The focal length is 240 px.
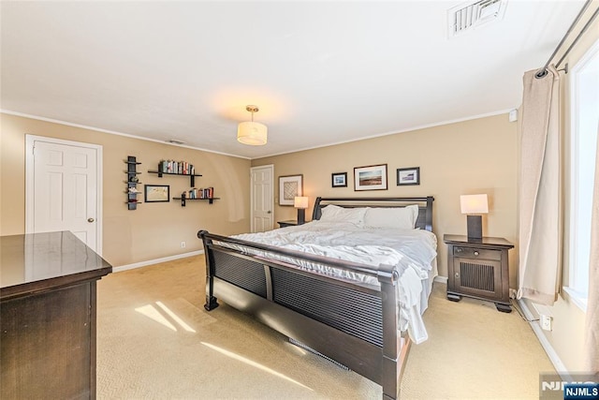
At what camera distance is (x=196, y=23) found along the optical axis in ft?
5.18

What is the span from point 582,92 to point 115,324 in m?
4.18

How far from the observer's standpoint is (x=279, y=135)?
13.8ft

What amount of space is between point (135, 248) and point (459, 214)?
5.35 metres

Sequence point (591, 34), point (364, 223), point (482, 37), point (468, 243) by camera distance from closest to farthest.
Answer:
1. point (591, 34)
2. point (482, 37)
3. point (468, 243)
4. point (364, 223)

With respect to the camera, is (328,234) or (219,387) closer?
(219,387)

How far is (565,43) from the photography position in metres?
1.71

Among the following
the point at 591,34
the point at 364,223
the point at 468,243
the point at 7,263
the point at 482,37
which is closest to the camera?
the point at 7,263

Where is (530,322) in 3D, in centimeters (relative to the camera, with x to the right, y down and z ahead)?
(222, 118, 232)

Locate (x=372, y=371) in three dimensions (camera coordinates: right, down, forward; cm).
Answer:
(44, 105, 147)

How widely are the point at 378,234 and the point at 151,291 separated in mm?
3077

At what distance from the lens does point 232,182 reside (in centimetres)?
591

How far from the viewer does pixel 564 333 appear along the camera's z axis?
1.66 metres

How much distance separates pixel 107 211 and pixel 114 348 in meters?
2.80

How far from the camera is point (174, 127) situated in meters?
3.79

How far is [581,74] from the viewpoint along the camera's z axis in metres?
1.54

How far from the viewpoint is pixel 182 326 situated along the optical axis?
234cm

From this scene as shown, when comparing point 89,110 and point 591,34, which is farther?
point 89,110

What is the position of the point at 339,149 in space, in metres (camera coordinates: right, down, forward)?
(0.79, -1.00, 4.77)

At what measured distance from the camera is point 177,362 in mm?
1853

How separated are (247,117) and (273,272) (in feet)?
7.19

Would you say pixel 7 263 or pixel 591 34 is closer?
pixel 7 263

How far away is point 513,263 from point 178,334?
3.97 meters
